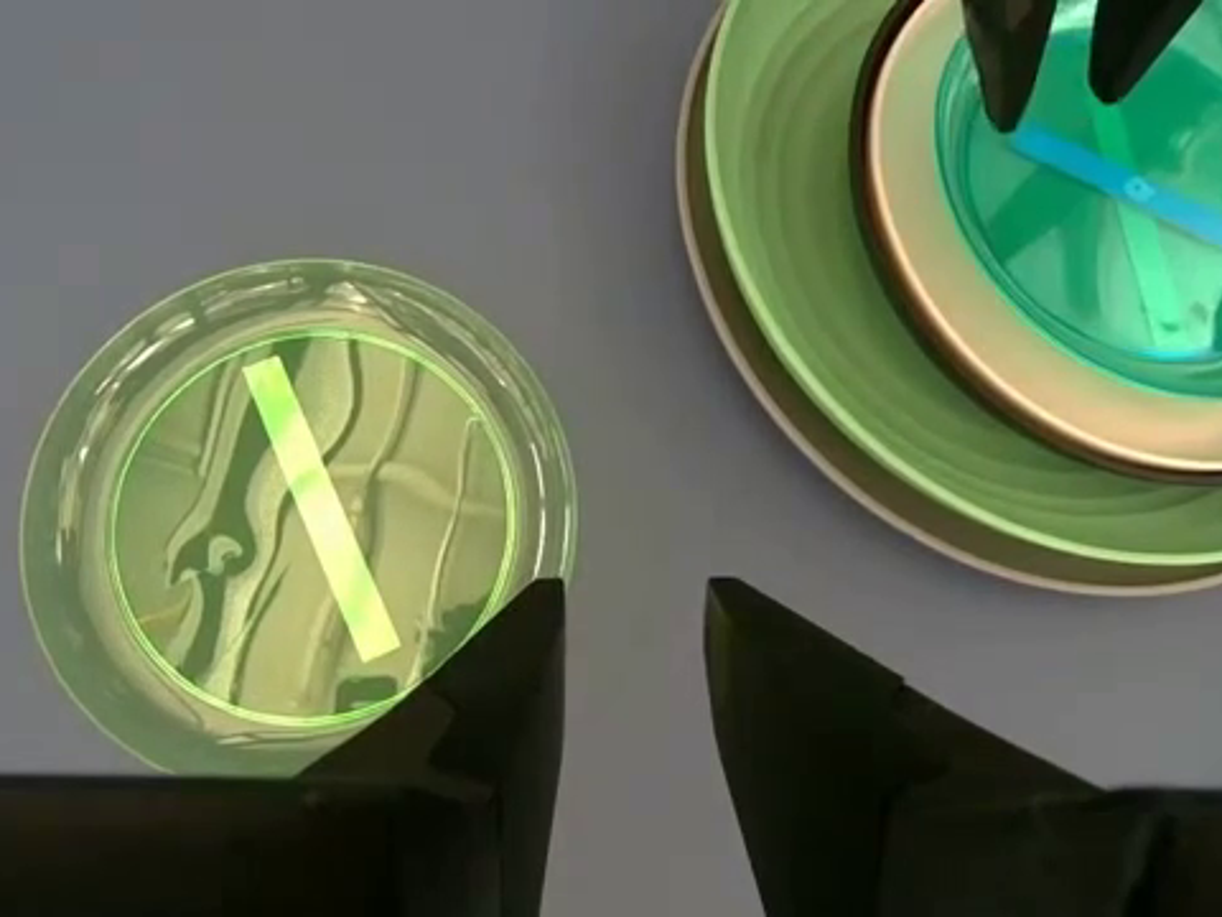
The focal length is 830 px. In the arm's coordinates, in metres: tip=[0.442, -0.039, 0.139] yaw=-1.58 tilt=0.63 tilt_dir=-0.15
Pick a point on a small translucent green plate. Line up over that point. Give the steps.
Small translucent green plate: at (299, 510)
Where the gripper would land: (544, 660)
Gap right in the picture ≈ -0.073 m
Gap up in the picture ≈ 0.043 m
Picture right, in the arm's axes = (cos(yaw), sin(yaw)) = (cos(-1.58), sin(-1.58)) = (-0.009, -1.000)
Picture up, in the arm's axes = (-sin(yaw), cos(yaw)) = (1.000, -0.009)
Move = gap right × picture right + gap up × picture up = -0.073 × (-0.009, -1.000) + 0.043 × (1.000, -0.009) = (0.044, 0.073) m
Goal = tip + move = (0.442, -0.039) + (0.044, 0.073) = (0.486, 0.034) m
Length of the move = √(0.044² + 0.073²) = 0.085 m
Lined up before moving (within 0.02 m)? 0.085 ≥ 0.02, so no
